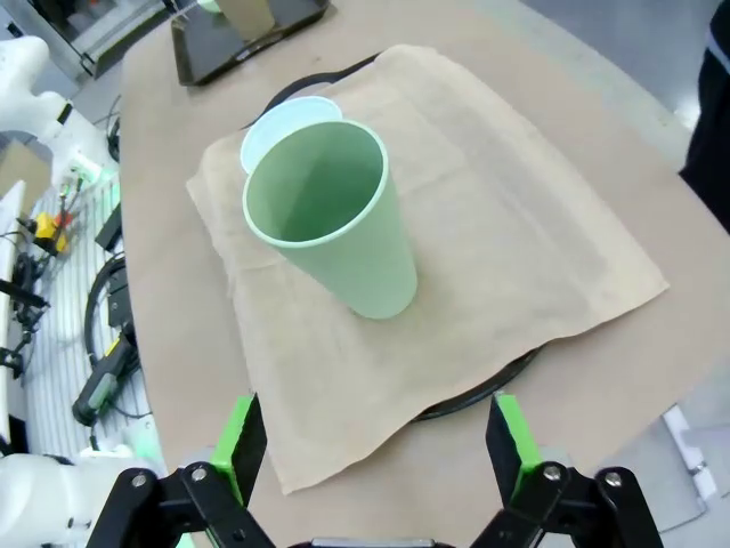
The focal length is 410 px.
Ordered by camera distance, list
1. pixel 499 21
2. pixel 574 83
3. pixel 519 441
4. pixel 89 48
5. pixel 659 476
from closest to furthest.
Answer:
pixel 519 441, pixel 659 476, pixel 574 83, pixel 499 21, pixel 89 48

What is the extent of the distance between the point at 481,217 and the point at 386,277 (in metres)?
0.135

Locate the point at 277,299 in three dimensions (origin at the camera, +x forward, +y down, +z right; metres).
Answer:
(0.352, 0.013, -0.081)

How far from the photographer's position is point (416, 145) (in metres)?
0.396

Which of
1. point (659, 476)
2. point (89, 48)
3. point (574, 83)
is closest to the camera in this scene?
point (659, 476)

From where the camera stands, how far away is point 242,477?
0.104m

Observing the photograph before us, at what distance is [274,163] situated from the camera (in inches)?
8.88

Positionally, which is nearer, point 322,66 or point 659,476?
point 659,476

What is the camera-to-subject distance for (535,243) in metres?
0.326

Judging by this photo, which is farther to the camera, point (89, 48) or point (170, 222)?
point (89, 48)

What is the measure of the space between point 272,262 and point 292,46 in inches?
14.46

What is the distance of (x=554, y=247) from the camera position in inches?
12.57

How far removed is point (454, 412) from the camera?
0.296m

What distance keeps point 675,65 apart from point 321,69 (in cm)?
177.7

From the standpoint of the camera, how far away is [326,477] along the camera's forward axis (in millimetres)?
290

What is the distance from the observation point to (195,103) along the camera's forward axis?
0.524 meters

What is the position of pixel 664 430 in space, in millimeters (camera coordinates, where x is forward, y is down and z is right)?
(252, 115, 230)

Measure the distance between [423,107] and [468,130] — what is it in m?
0.059

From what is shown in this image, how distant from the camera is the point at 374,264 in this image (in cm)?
23.8

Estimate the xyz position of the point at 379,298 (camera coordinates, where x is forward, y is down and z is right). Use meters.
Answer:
(0.281, 0.010, 0.006)

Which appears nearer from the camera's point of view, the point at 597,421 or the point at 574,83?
the point at 597,421

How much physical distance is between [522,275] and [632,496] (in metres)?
0.257

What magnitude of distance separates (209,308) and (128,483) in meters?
0.311
